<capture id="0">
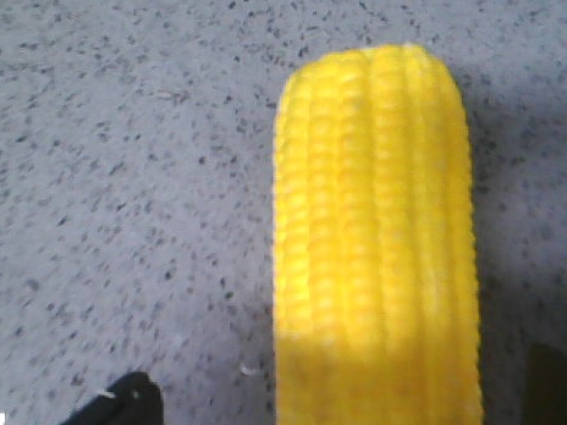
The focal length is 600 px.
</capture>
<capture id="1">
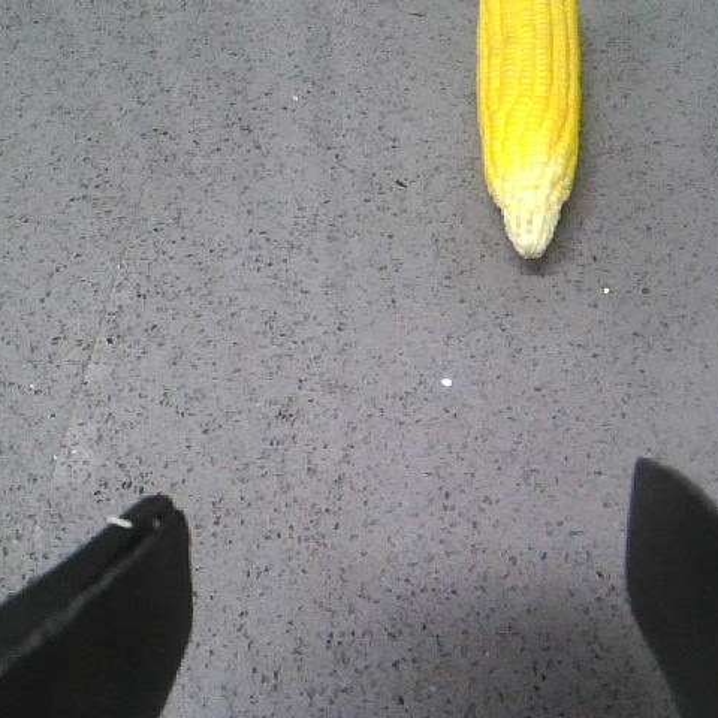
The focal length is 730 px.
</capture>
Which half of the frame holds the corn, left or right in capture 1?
right
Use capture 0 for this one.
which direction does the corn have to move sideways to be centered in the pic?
left
